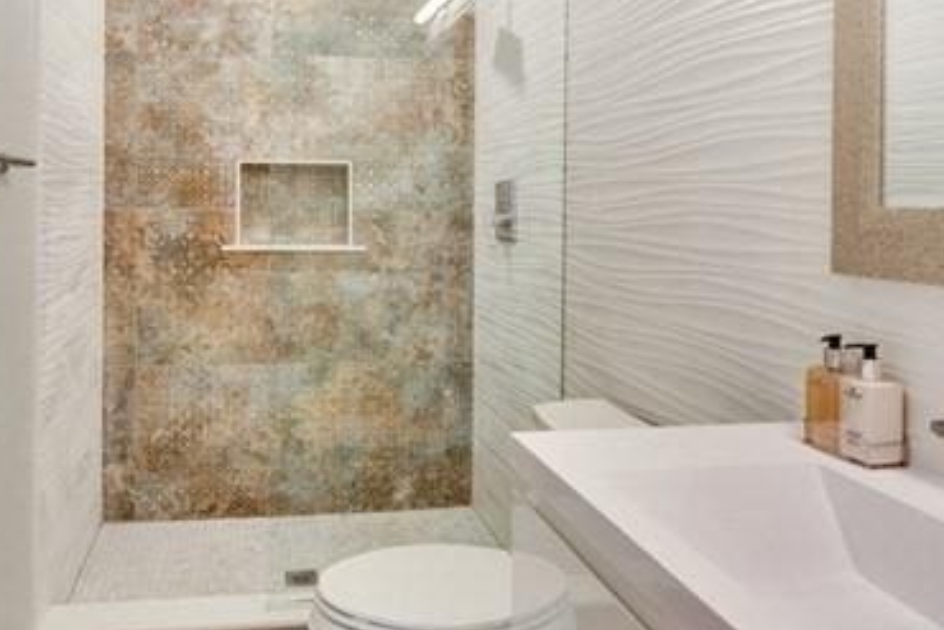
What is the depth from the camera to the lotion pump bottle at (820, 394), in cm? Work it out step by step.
Edge pixels: (826, 333), (820, 450)
True size across the line of sight ≈ 16.1 cm
Size in pixels = √((826 − 820)² + (450 − 333)²) = 117 px
Focal length ≈ 780 px
Depth = focal length × true size / size in pixels = 780 × 16.1 / 117 = 107.3 cm
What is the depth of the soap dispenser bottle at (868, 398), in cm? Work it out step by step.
Edge pixels: (873, 343), (873, 468)
True size across the line of sight ≈ 16.1 cm
Size in pixels = 468 − 343 = 125 px
Depth = focal length × true size / size in pixels = 780 × 16.1 / 125 = 100.5 cm
